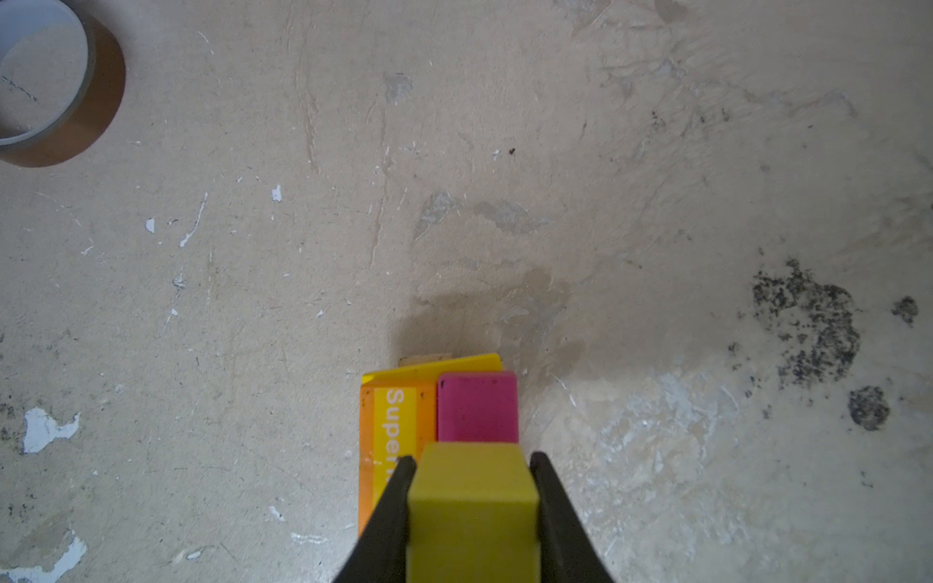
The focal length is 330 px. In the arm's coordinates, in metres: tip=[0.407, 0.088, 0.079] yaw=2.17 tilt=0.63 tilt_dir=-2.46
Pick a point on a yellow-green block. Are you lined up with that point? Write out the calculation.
Yellow-green block: pixel (471, 492)
Going straight down, the gripper lands at: (462, 477)
Offset right in the image ≈ 0.004 m
Offset up in the image ≈ 0.004 m
Image right, in the arm's axes = (cos(yaw), sin(yaw)) = (cos(2.17), sin(2.17)) = (-0.564, 0.826)
Image up, in the arm's axes = (-sin(yaw), cos(yaw)) = (-0.826, -0.564)
Move = offset right × image right + offset up × image up = 0.004 × (-0.564, 0.826) + 0.004 × (-0.826, -0.564) = (-0.006, 0.001) m
Goal = tip + move = (0.407, 0.088) + (-0.006, 0.001) = (0.401, 0.089) m
Length of the move = √((-0.006)² + 0.001²) = 0.006 m
Lined up (within 0.02 m)? 0.006 < 0.02, so yes
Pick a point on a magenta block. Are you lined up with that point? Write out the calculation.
Magenta block: pixel (477, 397)
Going straight down, the gripper lands at: (462, 477)
Offset right in the image ≈ 0.005 m
Offset up in the image ≈ 0.017 m
Image right, in the arm's axes = (cos(yaw), sin(yaw)) = (cos(2.17), sin(2.17)) = (-0.564, 0.826)
Image up, in the arm's axes = (-sin(yaw), cos(yaw)) = (-0.826, -0.564)
Move = offset right × image right + offset up × image up = 0.005 × (-0.564, 0.826) + 0.017 × (-0.826, -0.564) = (-0.017, -0.005) m
Goal = tip + move = (0.407, 0.088) + (-0.017, -0.005) = (0.390, 0.083) m
Length of the move = √((-0.017)² + (-0.005)²) = 0.018 m
Lined up (within 0.02 m)? 0.018 < 0.02, so yes
